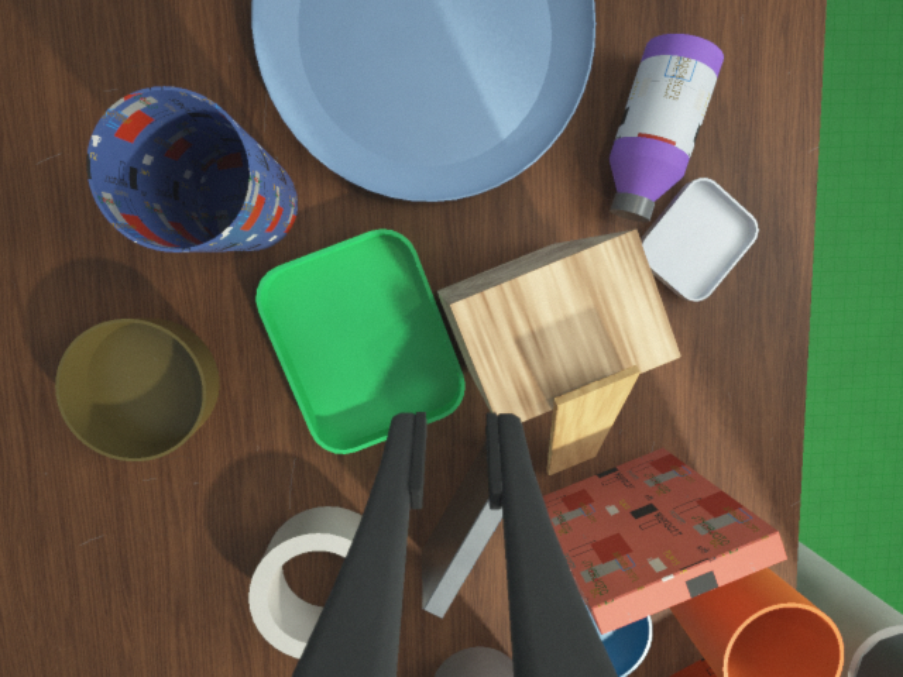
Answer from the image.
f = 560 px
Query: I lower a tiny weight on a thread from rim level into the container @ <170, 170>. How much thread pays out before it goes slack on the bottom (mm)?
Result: 133
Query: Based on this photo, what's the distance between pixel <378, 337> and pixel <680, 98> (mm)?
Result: 280
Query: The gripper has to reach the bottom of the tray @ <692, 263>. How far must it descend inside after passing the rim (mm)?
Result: 9
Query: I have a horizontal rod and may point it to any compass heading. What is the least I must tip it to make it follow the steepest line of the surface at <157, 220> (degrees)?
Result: 88
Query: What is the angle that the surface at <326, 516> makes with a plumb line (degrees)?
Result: 0
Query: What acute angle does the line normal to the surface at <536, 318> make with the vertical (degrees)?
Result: 0
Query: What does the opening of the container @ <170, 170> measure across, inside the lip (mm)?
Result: 81
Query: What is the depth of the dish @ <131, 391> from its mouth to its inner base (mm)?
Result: 32
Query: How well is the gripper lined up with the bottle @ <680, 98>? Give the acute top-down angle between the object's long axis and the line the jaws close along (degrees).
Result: 73
